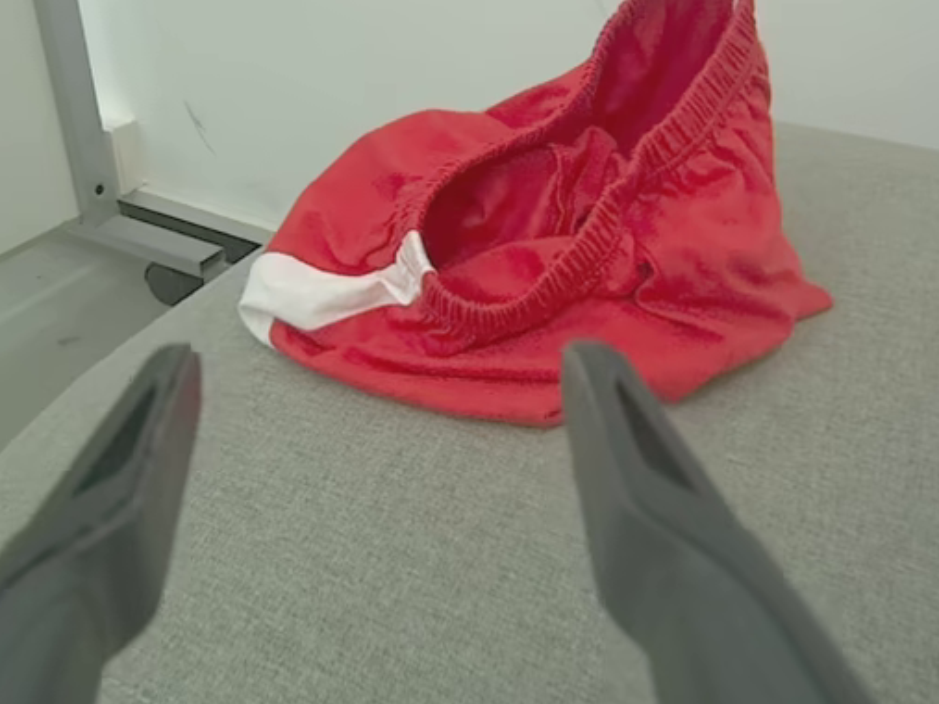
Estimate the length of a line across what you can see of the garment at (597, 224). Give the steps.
True span ~ 18.6 cm
Opposite edges: (339, 377), (770, 123)
Span in the image = sqrt((770 - 339)**2 + (377 - 123)**2) = 500 px
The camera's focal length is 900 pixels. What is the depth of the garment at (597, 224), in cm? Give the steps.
Depth = focal length * true span / span in the image = 900 * 18.6 / 500 = 33.5 cm
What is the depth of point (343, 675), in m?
0.243
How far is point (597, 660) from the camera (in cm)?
23.5
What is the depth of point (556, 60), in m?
0.749
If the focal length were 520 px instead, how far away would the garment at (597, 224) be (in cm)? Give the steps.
Depth = focal length * true span / span in the image = 520 * 18.6 / 500 = 19.3 cm
